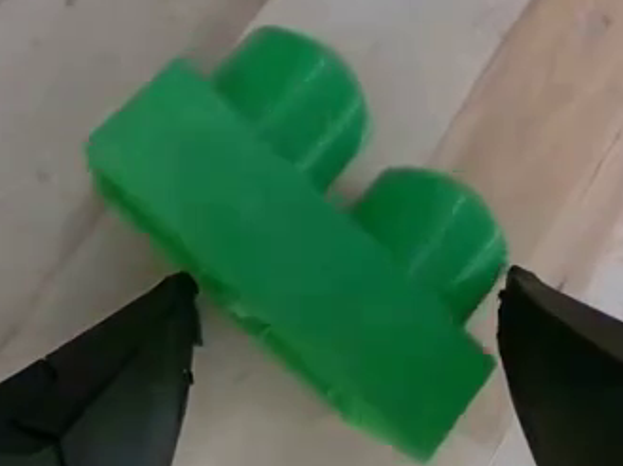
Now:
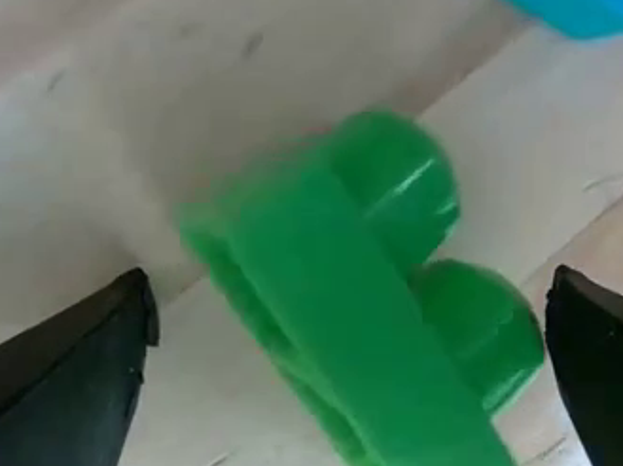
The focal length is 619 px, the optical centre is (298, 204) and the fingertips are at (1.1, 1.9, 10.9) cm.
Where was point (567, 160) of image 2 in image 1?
[439, 7]
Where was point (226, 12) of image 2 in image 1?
out of view
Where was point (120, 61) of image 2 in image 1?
out of view
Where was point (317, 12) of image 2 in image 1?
out of view
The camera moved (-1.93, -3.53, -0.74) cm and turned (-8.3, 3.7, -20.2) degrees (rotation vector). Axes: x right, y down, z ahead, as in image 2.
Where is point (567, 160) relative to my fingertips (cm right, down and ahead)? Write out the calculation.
In image 1: (439, 7)
Lens distortion: small
With the camera's turn undone = (439, 7) rotated by (8.3, -3.7, 20.2) degrees = (482, -33)
Disparity in y = -33 - 160 = -193 px
Pixels from centre = -33 - 204 = -237 px
Depth = (focal length * move down - pixels from centre * move ahead) / disparity = (619 * (-3.53) - (-237) * (-0.74)) / (-193) = (-2185.07 - 175.38) / (-193) = -2360.45 / (-193) = 12.2 cm
Right of the camera = (x - centre x) * depth / focal length = (567 - 298) * 12.2 / 619 = 5.3 cm
Down from the camera = (y - centre y) * depth / focal length = (160 - 204) * 12.2 / 619 = -0.9 cm
Offset = (right, down, depth) - fingertips = (5.3, -0.9, 12.2) - (1.1, 1.9, 10.9) = (4.2, -2.8, 1.3) cm
Would closing now pinch that exact spot? no
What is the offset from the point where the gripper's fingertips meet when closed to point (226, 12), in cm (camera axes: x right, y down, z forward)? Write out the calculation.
In image 1: out of view, so can't triangulate
Depth ~ 9.9 cm
Right of the camera = (x - centre x) * depth / focal length = (226 - 298) * 9.9 / 619 = -1.2 cm
Down from the camera = (y - centre y) * depth / focal length = (12 - 204) * 9.9 / 619 = -3.1 cm
Offset = (right, down, depth) - fingertips = (-1.2, -3.1, 9.9) - (1.1, 1.9, 10.9) = (-2.3, -5.0, -1.0) cm
Would closing now pinch that exact spot? no
